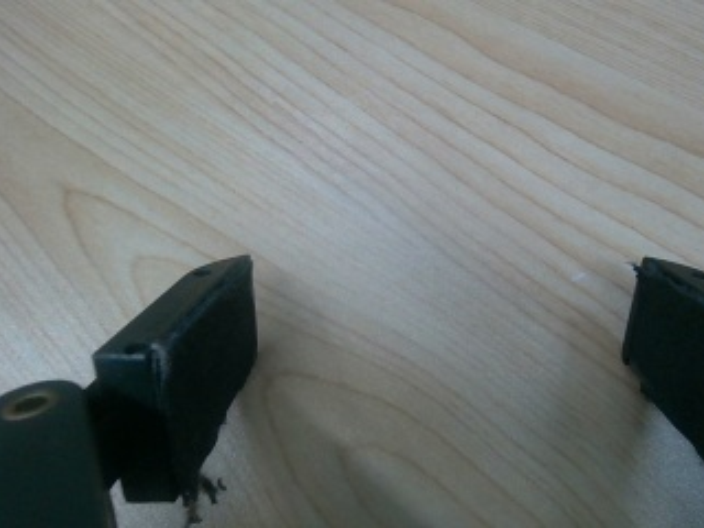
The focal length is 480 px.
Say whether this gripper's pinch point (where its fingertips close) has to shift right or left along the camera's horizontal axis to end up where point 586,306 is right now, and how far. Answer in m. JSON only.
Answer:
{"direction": "right", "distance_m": 0.034}

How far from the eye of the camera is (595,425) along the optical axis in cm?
9.2

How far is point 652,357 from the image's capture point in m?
0.078

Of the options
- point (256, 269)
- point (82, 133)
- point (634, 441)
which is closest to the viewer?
point (634, 441)

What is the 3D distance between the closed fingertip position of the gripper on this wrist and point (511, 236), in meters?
0.024

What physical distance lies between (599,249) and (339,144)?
0.072 metres

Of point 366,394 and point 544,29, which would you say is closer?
point 366,394

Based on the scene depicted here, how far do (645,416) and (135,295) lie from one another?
114 millimetres

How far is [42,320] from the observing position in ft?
0.372

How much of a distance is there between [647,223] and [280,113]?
0.334 ft

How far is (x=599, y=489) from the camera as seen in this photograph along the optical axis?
8.7cm

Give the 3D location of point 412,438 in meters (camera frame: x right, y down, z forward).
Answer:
(0.012, 0.035, 0.094)

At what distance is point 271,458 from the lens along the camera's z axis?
0.313 feet

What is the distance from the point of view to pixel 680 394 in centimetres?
7.2

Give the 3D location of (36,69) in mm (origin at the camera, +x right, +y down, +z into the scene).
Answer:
(-96, -59, 153)

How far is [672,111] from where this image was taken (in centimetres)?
12.7

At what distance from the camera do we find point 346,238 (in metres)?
0.117

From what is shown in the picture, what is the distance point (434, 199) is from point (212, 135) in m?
0.064

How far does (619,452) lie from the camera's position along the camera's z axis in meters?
0.089

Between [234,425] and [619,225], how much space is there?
100 mm

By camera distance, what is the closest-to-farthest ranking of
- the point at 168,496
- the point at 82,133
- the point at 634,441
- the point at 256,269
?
the point at 168,496
the point at 634,441
the point at 256,269
the point at 82,133

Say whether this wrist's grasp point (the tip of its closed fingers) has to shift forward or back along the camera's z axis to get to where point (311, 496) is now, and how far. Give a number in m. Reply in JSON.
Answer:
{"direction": "back", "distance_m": 0.019}

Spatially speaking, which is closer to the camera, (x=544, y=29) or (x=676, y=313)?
(x=676, y=313)

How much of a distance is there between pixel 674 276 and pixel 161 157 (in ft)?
0.405

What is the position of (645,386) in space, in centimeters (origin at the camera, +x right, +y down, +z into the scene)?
(5.9, 2.4, 9.0)

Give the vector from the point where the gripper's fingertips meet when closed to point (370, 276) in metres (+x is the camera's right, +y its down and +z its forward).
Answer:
(-0.014, -0.004, 0.000)

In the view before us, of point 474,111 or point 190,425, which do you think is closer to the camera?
point 190,425
